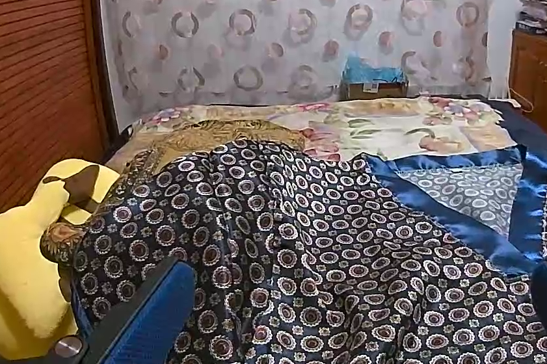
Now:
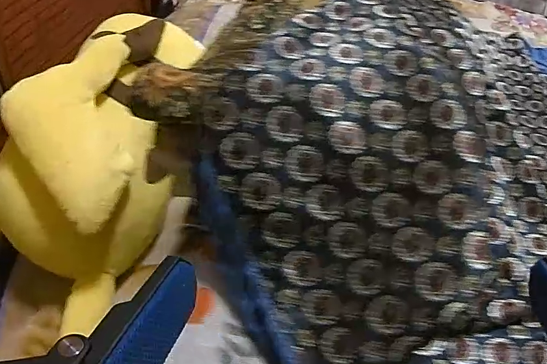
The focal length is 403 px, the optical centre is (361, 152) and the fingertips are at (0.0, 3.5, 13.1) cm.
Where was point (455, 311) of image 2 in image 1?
out of view
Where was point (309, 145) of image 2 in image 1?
[128, 279]
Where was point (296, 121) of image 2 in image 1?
[120, 265]
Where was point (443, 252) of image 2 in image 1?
[197, 348]
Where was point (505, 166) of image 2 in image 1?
[287, 284]
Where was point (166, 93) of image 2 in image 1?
[58, 246]
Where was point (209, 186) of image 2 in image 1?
[77, 305]
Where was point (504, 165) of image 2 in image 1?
[286, 283]
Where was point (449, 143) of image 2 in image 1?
[209, 276]
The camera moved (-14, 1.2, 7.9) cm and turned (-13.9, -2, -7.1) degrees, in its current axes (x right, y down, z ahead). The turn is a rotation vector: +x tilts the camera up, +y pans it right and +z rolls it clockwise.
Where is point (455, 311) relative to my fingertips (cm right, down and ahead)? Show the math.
Same point in image 1: out of view, so can't triangulate
Depth ≈ 15.7 cm
Right of the camera ≈ 4.0 cm
Down from the camera ≈ 6.7 cm
Offset = (right, down, depth) - fingertips = (4.0, 6.7, 15.7) - (0.0, 3.5, 13.1) = (4.0, 3.2, 2.6) cm
If I closed now, would that point be between the fingertips? no
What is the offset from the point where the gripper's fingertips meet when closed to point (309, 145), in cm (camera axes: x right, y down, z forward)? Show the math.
Same point in image 1: (128, 279)
Lens distortion: too large to triangulate
Depth ≈ 18.0 cm
Right of the camera = (x - centre x) · depth / focal length = (309 - 361) · 18.0 / 403 = -2.3 cm
Down from the camera = (y - centre y) · depth / focal length = (145 - 152) · 18.0 / 403 = -0.3 cm
Offset = (right, down, depth) - fingertips = (-2.3, -0.3, 18.0) - (0.0, 3.5, 13.1) = (-2.3, -3.8, 4.9) cm
If I closed now, would that point be between the fingertips? no
